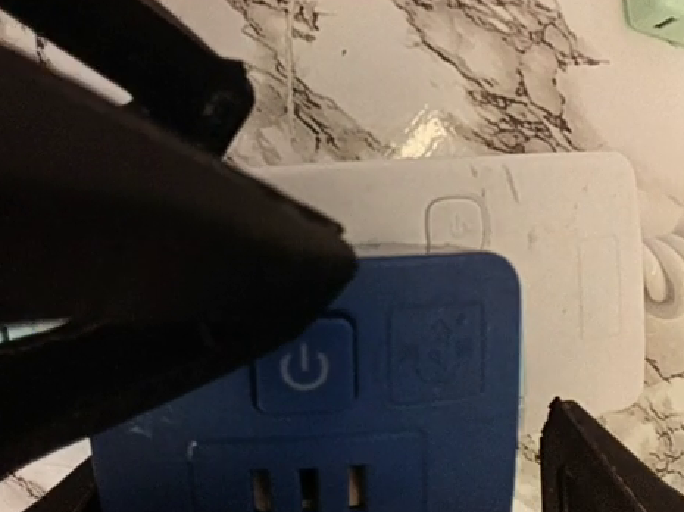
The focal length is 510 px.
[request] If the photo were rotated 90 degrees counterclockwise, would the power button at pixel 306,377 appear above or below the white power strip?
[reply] Below.
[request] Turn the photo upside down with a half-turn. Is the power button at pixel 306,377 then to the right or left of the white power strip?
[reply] Right.
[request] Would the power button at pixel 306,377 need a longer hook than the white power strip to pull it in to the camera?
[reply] No.
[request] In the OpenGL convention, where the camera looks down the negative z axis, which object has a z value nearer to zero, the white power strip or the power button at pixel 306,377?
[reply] The power button.
